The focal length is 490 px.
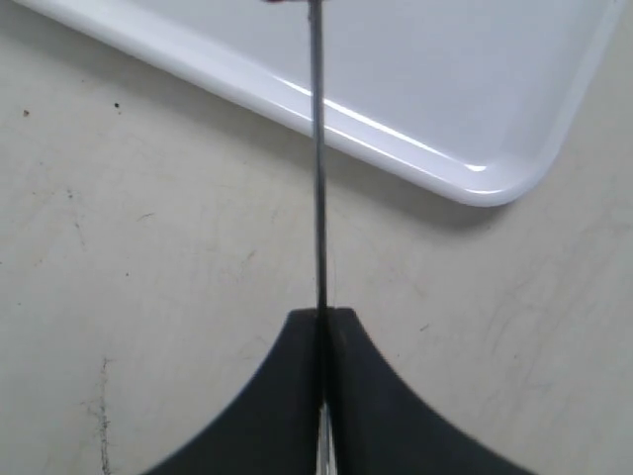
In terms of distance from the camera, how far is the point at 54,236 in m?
0.198

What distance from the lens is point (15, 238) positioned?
0.197 m

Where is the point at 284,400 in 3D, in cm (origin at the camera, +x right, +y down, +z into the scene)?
(-0.5, 2.9, 7.7)

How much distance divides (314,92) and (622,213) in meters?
0.149

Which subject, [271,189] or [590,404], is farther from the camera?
[590,404]

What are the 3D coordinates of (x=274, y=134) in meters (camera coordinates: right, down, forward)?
(-0.017, -0.034, 0.204)

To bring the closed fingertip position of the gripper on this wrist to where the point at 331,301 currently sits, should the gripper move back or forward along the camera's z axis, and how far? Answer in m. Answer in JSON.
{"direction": "forward", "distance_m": 0.092}

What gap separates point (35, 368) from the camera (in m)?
0.202

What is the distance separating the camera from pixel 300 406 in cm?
7.5

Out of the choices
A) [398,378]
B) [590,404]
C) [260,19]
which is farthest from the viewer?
[590,404]

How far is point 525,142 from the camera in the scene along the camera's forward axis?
211mm

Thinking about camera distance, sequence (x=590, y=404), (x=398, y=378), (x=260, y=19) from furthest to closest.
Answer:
(x=590, y=404) > (x=260, y=19) > (x=398, y=378)

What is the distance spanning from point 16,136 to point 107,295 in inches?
2.85

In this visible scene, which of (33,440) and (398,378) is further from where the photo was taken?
(33,440)

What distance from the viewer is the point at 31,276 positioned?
199mm

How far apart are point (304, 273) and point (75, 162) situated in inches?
4.06

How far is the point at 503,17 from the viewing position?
0.687ft

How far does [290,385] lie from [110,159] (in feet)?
0.490

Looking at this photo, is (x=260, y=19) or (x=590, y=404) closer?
(x=260, y=19)

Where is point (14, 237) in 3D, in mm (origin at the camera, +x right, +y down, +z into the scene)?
(-120, 9, 197)

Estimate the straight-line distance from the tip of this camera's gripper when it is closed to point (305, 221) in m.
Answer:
0.093

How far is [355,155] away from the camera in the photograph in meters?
0.203

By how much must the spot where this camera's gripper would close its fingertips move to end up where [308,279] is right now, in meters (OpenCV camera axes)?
(-0.004, -0.004, 0.091)

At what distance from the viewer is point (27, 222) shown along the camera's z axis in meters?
0.197

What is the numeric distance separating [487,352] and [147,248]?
156 mm

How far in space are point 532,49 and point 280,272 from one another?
14.5cm

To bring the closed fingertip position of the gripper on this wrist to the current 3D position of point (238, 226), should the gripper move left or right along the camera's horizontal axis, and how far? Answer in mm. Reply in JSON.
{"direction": "left", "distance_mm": 34}
